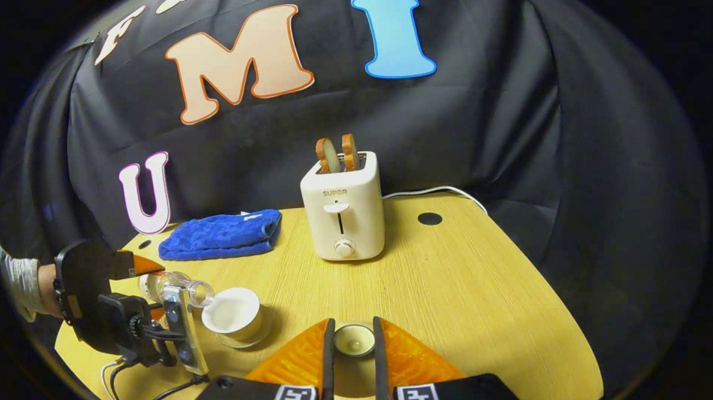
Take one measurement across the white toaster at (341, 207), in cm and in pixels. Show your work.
Actual span ≈ 12.3 cm
Edge pixels: (305, 212), (381, 203)
Apparent span = √((381 - 305)² + (212 - 203)²) = 77 px
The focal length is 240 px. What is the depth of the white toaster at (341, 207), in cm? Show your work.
Depth = focal length · actual span / apparent span = 240 · 12.3 / 77 = 38.3 cm
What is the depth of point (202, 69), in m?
0.405
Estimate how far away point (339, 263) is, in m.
0.429
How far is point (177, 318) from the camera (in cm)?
16.5
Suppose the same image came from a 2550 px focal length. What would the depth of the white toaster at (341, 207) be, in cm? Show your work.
Depth = focal length · actual span / apparent span = 2550 · 12.3 / 77 = 407.3 cm
